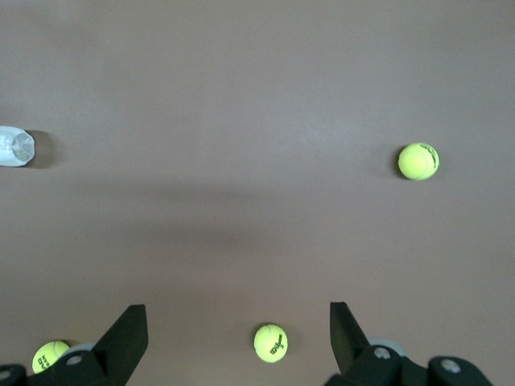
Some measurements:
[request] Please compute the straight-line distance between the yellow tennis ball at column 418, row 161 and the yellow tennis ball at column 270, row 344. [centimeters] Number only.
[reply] 44.1
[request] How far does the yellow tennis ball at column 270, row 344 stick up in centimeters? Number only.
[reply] 5.9
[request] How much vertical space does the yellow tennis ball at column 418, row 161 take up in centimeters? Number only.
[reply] 5.7
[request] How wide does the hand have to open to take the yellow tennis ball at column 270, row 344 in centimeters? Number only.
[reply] 6.6
